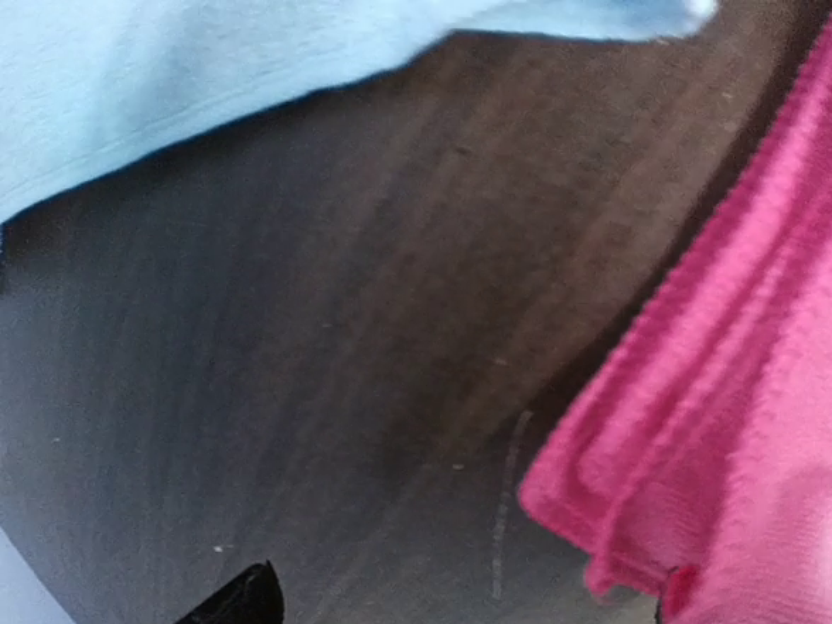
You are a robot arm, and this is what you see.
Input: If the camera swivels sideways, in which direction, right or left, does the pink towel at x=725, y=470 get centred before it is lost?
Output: right
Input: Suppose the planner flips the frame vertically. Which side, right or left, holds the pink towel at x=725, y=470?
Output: right
